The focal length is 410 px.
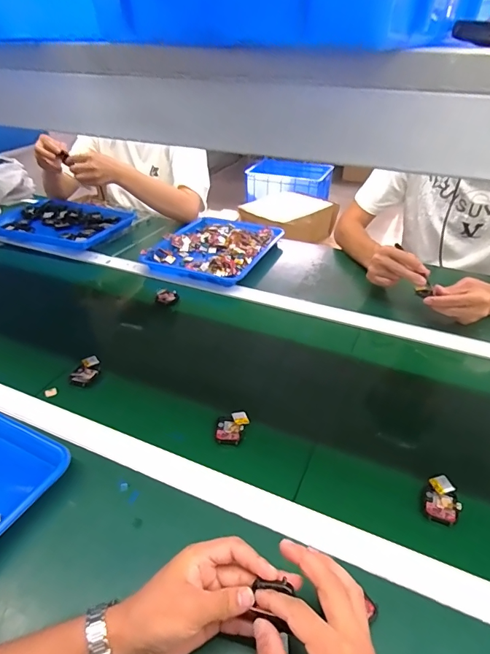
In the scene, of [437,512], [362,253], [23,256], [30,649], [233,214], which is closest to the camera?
[30,649]

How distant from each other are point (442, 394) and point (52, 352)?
1278 millimetres

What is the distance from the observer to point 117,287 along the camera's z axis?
1.18 metres

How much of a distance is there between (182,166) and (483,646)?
1.15 metres

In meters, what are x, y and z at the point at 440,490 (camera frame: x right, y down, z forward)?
(0.226, 0.190, 0.463)

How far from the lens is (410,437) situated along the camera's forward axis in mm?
1036

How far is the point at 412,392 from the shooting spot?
102.9cm

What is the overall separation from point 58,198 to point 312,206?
171.0 cm

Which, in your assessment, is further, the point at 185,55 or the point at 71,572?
the point at 71,572

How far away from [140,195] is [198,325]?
19.72 inches

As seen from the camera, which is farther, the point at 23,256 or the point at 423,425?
the point at 23,256

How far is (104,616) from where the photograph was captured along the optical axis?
304 mm

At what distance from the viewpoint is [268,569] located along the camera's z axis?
0.32m

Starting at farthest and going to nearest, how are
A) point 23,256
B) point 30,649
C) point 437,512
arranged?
point 23,256 → point 437,512 → point 30,649

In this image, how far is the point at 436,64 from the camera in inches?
8.63

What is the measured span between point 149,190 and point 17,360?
0.85m

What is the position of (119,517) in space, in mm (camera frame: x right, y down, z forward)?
(-144, 219, 444)

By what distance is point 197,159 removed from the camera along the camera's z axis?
1187 mm

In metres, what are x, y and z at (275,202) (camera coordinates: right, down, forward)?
(0.183, -0.751, 2.601)

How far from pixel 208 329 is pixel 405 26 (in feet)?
4.04

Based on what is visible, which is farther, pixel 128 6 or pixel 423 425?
pixel 423 425

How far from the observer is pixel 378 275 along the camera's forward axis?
0.80 meters

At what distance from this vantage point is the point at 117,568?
1.334ft
